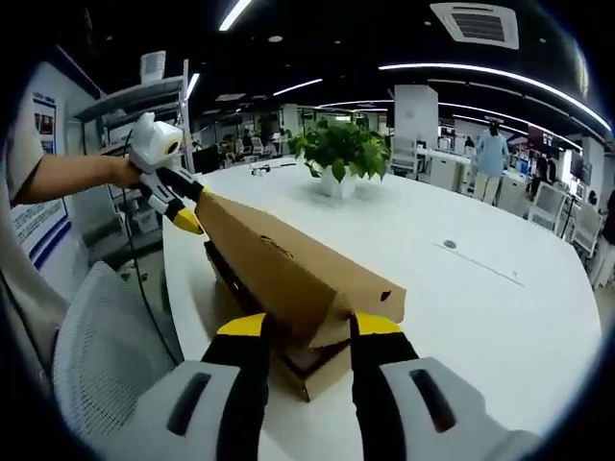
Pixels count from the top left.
Tell me the distance between the camera and the surface at (x=408, y=148).
A: 2879 millimeters
B: 6278 millimeters
A: 2879 millimeters
How much extra distance from the camera does the surface at (x=424, y=204) have compared with the surface at (x=244, y=229)?
A: 532 millimeters
B: 912 millimeters
A: 532 millimeters
distance from camera to the surface at (x=404, y=132)?
A: 6611 millimeters
B: 4642 millimeters
B: 4642 millimeters
For this image, determine the depth of the surface at (x=444, y=239).
A: 460 millimeters
B: 834 millimeters
A: 460 millimeters
What distance is the surface at (x=439, y=153) from the camera at?
A: 1147 millimeters
B: 2673 millimeters
C: 1751 millimeters
B: 2673 millimeters
Find the real distance, not the image one, between the surface at (x=404, y=132) and the surface at (x=444, y=239).
A: 5417 millimeters
B: 2957 millimeters
C: 1614 millimeters
D: 9923 millimeters
A: 5417 millimeters
Estimate the distance from the camera to the surface at (x=157, y=320).
A: 493 millimeters
B: 242 millimeters
B: 242 millimeters
